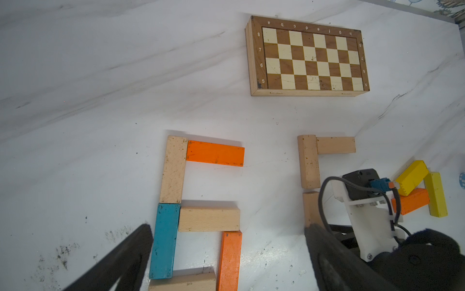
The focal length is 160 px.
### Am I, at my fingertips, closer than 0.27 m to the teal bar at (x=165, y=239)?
yep

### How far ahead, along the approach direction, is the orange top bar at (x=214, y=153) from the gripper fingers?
15.4 cm

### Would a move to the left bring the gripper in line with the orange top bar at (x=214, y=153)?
yep

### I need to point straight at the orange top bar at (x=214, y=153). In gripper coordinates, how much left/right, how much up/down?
2.4 cm left, 4.0 cm down

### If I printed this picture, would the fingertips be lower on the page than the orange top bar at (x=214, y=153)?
yep

